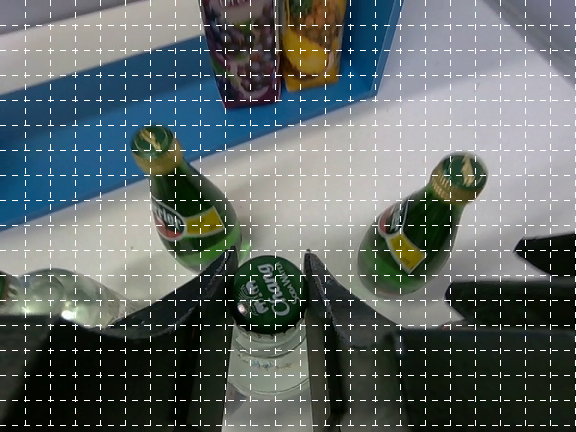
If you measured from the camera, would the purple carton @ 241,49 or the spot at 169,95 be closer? Looking at the purple carton @ 241,49 and the spot at 169,95, the camera sits closer to the purple carton @ 241,49.
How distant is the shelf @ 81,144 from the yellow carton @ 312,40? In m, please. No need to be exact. The estimated distance from the shelf @ 81,144 to the yellow carton @ 312,40 is 0.30m.
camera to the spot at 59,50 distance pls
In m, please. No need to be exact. The distance between the camera and the spot at 59,50 comes out to 0.50m.
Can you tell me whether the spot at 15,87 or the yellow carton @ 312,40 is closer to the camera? In this photo, of the spot at 15,87 and the yellow carton @ 312,40, the one closer to the camera is the yellow carton @ 312,40.
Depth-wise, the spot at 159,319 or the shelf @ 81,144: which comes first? Out of the spot at 159,319 and the shelf @ 81,144, closest to the camera is the spot at 159,319.
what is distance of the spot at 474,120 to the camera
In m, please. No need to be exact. From where the picture was taken, the spot at 474,120 is about 0.45m away.
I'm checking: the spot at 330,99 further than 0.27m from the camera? Yep
